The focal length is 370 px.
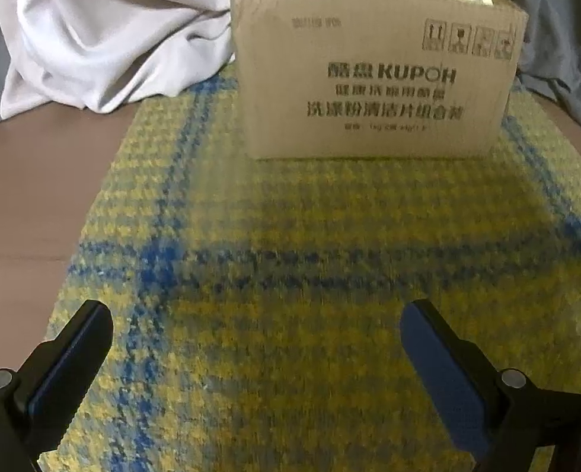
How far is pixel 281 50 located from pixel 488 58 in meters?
0.162

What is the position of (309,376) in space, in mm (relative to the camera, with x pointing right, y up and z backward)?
(12, -80, -198)

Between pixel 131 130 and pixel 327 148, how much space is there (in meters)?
0.215

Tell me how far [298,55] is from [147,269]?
0.611 feet

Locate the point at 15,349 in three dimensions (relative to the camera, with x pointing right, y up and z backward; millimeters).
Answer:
(-196, -90, -203)

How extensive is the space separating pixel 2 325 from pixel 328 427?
0.247m

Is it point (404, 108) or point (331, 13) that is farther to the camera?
point (404, 108)

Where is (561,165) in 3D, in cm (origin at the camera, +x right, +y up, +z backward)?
(29.5, 6.6, -31.0)

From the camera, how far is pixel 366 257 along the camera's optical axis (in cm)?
25.1

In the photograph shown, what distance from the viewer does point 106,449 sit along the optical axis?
0.164 meters

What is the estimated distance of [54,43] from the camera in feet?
0.992

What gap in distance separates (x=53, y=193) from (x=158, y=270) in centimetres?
16.7

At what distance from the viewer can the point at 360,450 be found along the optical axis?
0.169m

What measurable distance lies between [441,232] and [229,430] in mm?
200

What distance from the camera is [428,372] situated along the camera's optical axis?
9.2 centimetres

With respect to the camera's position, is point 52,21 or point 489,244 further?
point 52,21

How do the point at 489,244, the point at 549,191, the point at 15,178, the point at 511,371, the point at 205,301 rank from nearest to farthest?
the point at 511,371 < the point at 205,301 < the point at 489,244 < the point at 549,191 < the point at 15,178

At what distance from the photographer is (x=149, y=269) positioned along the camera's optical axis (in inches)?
9.65

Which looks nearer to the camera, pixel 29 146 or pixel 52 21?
pixel 52 21

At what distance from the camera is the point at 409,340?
0.356 ft

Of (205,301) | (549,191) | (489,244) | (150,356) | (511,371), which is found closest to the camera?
(511,371)

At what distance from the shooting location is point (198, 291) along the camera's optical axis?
234 millimetres

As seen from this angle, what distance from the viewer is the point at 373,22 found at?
214mm
